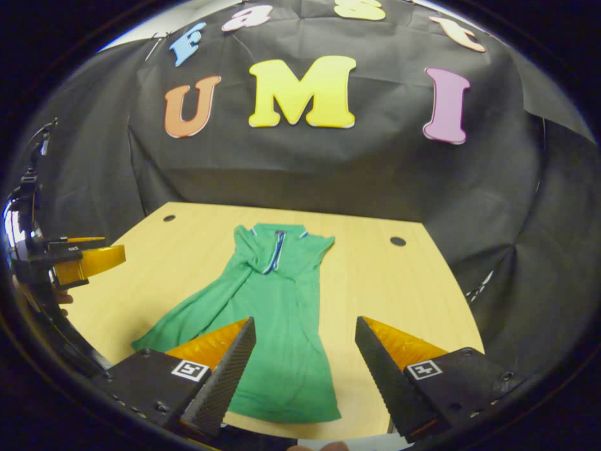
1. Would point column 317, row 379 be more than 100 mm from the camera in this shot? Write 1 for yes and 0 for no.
1
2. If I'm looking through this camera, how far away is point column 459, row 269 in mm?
624 mm
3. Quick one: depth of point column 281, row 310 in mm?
363 mm
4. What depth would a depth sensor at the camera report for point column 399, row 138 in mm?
527 mm
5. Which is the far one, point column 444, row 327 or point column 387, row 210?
Point column 387, row 210
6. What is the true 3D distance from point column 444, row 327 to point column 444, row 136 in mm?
608 mm
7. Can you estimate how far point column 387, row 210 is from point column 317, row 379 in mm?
646 mm
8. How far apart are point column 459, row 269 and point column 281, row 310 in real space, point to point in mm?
725 mm
